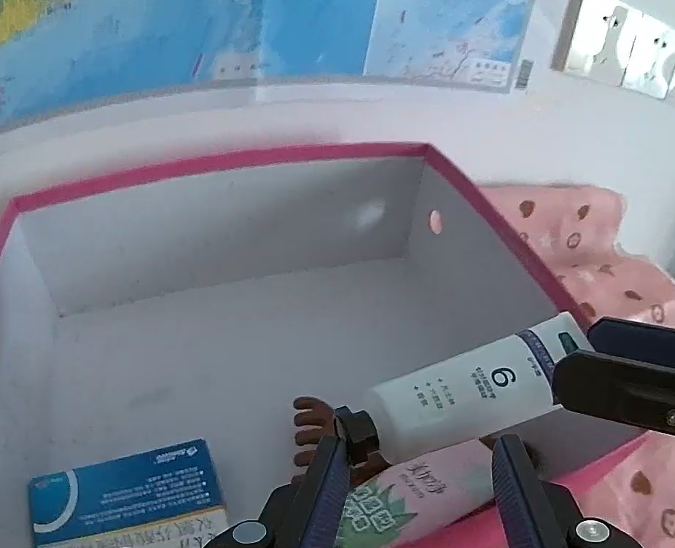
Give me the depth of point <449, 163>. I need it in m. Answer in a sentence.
Seen from the camera, point <449, 163> lies at a depth of 0.286 m.
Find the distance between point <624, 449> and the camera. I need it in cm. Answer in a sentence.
Relative to the camera, point <624, 449> sits at a depth of 13.8 cm.
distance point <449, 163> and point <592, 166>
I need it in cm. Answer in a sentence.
The direct distance between point <449, 163> and point <592, 166> works out to 24.2 cm.
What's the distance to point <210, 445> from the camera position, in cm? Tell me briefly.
The distance from the camera to point <210, 445> is 23.5 cm.
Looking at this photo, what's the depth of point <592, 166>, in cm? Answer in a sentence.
From the viewpoint of this photo, point <592, 166> is 42.0 cm away.
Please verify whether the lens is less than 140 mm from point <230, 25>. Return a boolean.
False
